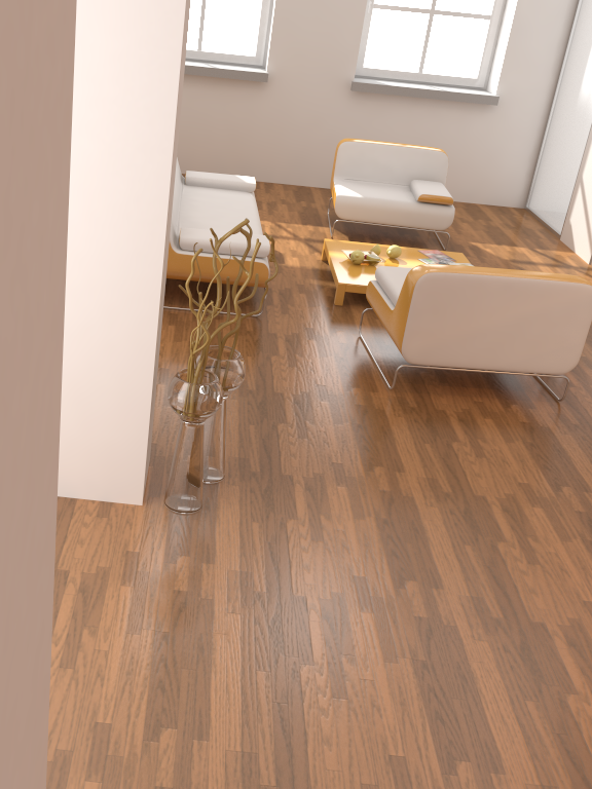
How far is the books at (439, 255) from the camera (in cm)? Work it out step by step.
Opposite edges: (418, 249), (455, 263)
Actual span ≈ 28.2 cm
Span in pixels = √((455 − 418)² + (263 − 249)²) = 40 px
Focal length ≈ 910 px
Depth = focal length × actual span ÷ span in pixels = 910 × 28.2 ÷ 40 = 641.5 cm
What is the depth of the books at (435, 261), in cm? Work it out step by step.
Opposite edges: (419, 260), (455, 261)
Actual span ≈ 24.6 cm
Span in pixels = √((455 − 419)² + (261 − 260)²) = 36 px
Depth = focal length × actual span ÷ span in pixels = 910 × 24.6 ÷ 36 = 621.8 cm
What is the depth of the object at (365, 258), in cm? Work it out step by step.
Opposite edges: (347, 257), (380, 257)
Actual span ≈ 22.1 cm
Span in pixels = 380 − 347 = 33 px
Depth = focal length × actual span ÷ span in pixels = 910 × 22.1 ÷ 33 = 609.4 cm
